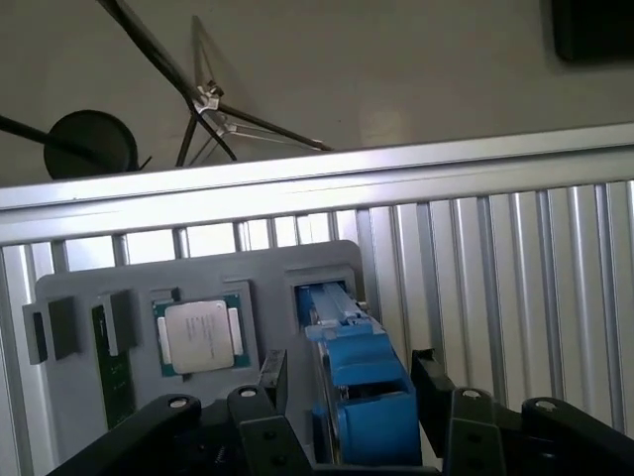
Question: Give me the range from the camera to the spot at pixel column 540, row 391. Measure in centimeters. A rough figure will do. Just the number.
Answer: 27

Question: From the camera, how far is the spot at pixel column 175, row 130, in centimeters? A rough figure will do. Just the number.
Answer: 107

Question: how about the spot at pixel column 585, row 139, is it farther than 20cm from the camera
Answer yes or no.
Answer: yes

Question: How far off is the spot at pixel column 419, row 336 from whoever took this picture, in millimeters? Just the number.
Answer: 266

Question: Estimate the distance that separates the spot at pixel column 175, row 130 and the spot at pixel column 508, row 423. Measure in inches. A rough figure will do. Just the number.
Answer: 44

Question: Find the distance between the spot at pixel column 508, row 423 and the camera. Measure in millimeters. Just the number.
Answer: 104

